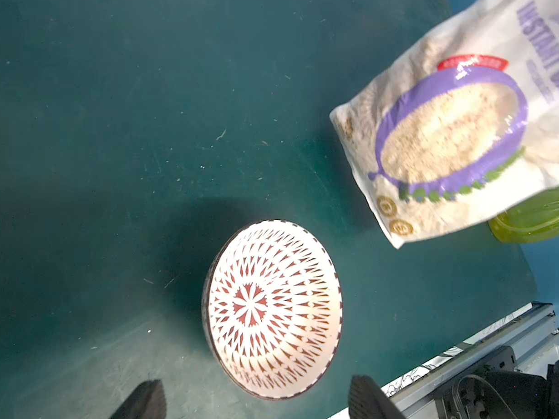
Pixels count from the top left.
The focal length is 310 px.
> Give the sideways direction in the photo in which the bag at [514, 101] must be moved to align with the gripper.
left
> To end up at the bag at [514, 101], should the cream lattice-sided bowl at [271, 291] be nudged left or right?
right
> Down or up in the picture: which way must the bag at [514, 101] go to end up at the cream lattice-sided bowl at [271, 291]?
down
